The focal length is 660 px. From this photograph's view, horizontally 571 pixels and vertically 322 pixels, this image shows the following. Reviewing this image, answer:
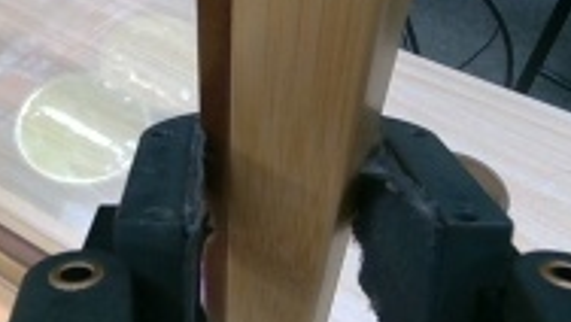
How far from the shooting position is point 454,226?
0.075 meters

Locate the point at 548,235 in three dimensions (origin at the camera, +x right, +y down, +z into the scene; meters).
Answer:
(0.122, 0.034, 0.325)

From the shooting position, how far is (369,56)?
0.243ft

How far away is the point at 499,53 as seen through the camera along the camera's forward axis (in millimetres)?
1396

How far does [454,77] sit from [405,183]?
32.0 centimetres

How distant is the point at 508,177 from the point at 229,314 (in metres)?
0.244

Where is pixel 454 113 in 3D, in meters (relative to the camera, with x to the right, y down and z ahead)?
(0.092, -0.026, 0.373)

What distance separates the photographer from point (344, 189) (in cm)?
9.2

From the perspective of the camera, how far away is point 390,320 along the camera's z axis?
0.298 ft

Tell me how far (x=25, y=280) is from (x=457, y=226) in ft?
0.152

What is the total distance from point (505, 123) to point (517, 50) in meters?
1.108

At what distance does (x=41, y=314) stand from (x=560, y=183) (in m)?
0.326

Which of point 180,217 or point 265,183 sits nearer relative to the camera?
point 180,217

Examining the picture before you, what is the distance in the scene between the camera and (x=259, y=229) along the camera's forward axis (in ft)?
0.336

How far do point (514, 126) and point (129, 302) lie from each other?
0.338 metres

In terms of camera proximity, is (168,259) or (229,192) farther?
(229,192)

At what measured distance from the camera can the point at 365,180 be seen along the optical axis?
0.313 ft

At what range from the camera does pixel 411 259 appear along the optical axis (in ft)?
0.271

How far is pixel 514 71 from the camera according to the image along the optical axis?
1.361 m

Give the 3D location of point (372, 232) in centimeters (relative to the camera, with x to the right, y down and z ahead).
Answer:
(1.2, 1.0, 9.5)

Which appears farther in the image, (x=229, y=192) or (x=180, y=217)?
(x=229, y=192)
